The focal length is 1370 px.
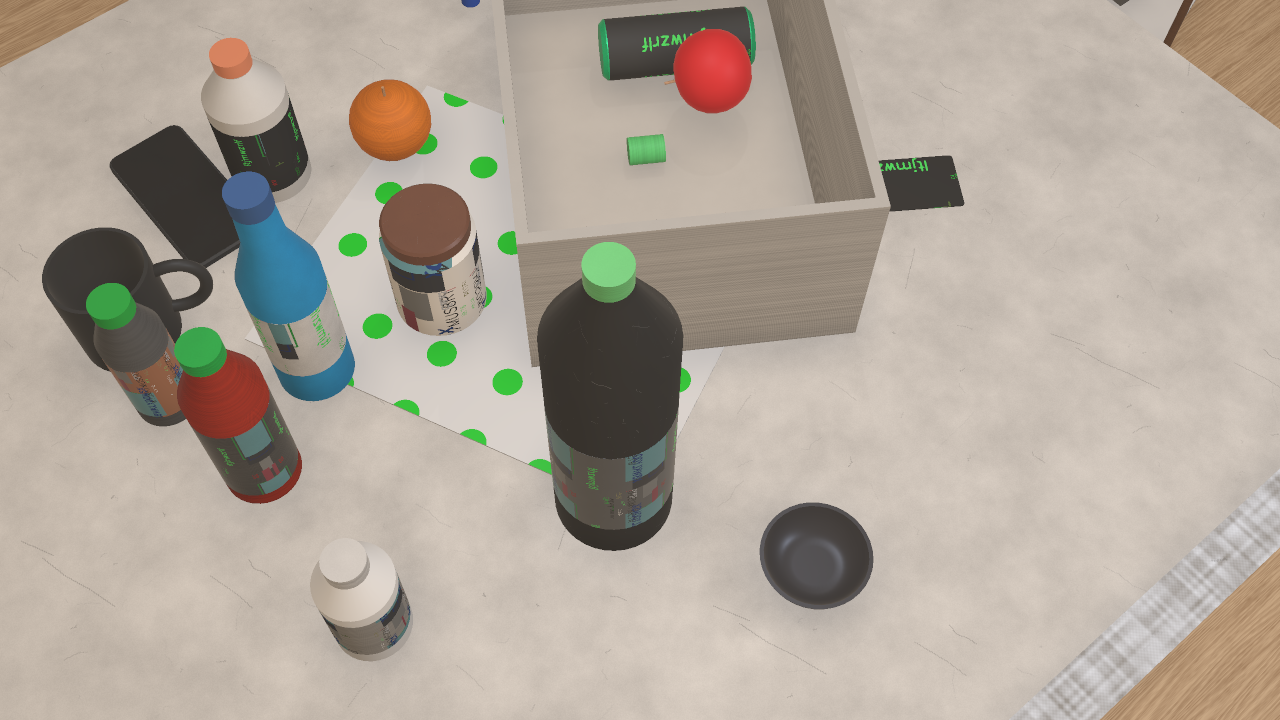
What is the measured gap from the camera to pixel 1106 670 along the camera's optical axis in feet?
1.582

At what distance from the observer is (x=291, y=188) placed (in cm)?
115.3

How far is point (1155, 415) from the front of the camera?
1064 mm

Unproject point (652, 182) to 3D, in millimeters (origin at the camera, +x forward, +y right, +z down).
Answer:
(1167, 11, -151)

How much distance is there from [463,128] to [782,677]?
54.9cm

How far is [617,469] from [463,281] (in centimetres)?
23.5

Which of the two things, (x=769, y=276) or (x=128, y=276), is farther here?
(x=128, y=276)

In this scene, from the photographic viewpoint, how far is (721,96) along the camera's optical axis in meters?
1.139

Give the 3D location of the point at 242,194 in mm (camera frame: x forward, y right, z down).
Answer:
(876, -254, -106)

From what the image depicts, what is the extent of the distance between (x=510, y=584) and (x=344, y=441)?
17.5 cm

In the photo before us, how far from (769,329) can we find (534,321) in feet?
0.619

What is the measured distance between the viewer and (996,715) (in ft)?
3.107

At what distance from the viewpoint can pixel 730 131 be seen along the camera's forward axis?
1195mm

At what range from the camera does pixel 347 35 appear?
1252mm

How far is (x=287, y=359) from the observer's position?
1007 millimetres

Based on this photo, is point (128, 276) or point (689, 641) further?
point (128, 276)

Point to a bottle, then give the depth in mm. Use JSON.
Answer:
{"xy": [254, 119], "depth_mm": 1069}

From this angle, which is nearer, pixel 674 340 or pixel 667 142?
pixel 674 340
